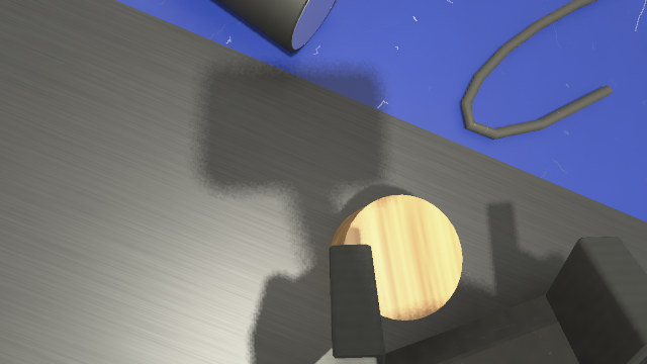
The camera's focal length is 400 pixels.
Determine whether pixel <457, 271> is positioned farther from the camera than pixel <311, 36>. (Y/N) N
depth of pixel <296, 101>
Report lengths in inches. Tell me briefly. From the viewpoint of this photo, pixel <296, 101> is 5.5 inches away.
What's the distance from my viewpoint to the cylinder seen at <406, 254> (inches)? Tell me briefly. In camera coordinates, the cylinder seen at <406, 254> has a depth of 4.4 inches.
